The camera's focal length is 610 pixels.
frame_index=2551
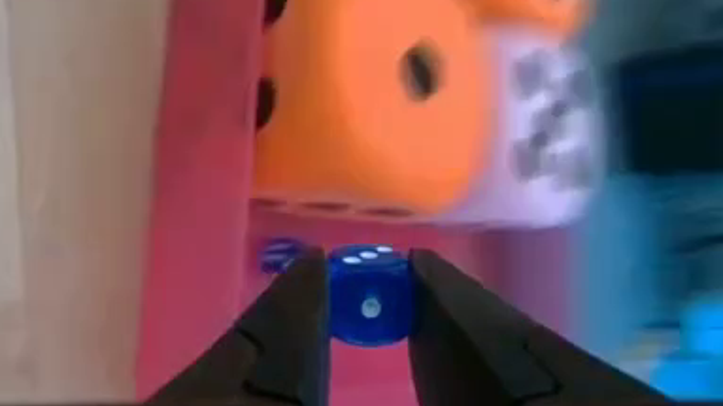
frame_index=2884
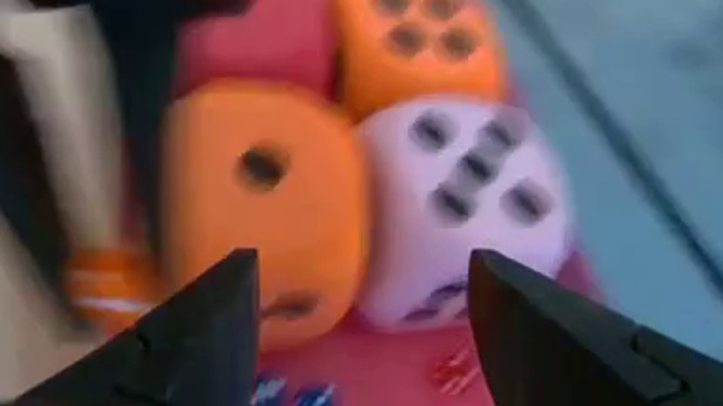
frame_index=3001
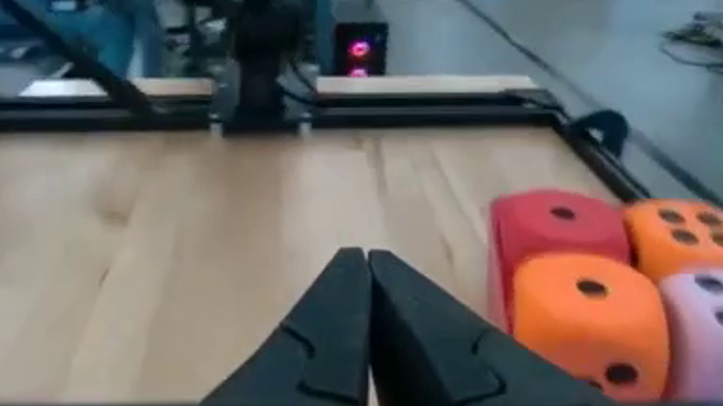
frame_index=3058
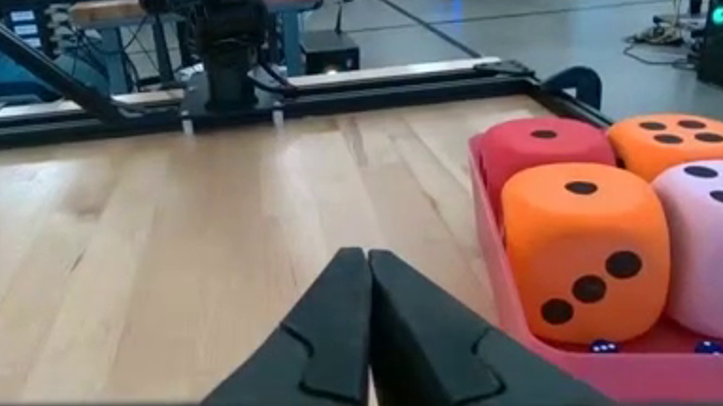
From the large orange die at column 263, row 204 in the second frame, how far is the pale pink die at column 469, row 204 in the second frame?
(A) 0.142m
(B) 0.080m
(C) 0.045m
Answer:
B
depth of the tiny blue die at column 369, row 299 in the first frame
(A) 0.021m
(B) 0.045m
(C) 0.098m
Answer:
C
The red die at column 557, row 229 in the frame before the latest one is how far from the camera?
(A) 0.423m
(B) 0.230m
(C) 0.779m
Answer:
A
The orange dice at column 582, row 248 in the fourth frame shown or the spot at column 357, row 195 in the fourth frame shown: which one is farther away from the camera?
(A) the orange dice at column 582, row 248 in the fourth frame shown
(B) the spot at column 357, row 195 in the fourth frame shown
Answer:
B
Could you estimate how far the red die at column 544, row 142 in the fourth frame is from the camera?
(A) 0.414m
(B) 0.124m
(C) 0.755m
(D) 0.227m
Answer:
A
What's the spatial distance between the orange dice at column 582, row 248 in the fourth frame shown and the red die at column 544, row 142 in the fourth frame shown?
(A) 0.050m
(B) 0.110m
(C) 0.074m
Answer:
B
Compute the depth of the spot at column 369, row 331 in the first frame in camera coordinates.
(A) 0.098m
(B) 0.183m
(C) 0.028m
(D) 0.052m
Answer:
A
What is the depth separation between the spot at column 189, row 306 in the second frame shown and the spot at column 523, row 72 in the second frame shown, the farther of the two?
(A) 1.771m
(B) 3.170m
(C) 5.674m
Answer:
A
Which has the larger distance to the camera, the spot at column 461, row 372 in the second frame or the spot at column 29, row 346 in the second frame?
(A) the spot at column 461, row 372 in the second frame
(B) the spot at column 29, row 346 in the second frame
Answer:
A
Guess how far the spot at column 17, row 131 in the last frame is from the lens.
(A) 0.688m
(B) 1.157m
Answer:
A
